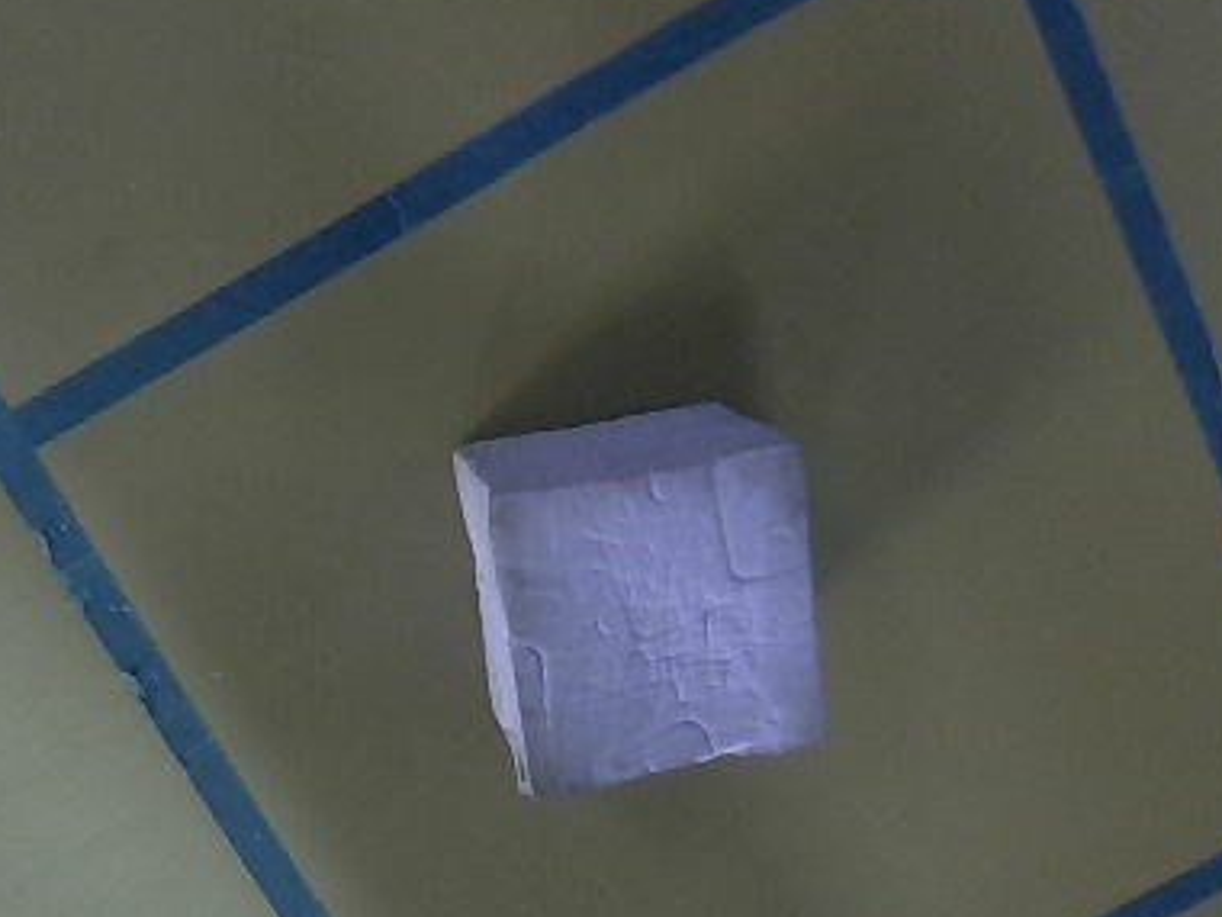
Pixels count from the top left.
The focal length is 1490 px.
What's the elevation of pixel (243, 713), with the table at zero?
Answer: 0.0 in
